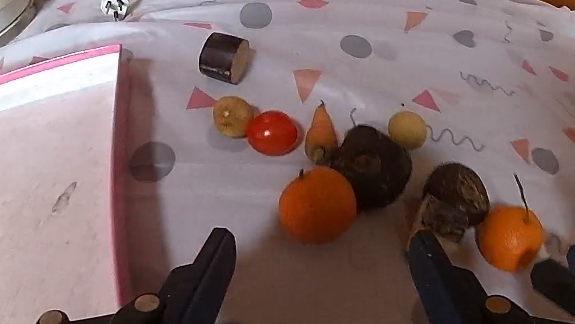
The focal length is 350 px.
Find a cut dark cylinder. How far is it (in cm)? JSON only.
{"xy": [223, 56], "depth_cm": 23.6}
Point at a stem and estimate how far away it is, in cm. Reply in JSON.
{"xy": [522, 194], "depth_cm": 22.6}
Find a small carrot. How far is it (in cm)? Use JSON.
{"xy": [319, 133], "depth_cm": 21.3}
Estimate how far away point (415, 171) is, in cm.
22.7
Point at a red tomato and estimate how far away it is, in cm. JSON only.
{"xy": [271, 133], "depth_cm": 20.5}
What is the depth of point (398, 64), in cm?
31.3
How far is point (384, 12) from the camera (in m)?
0.33
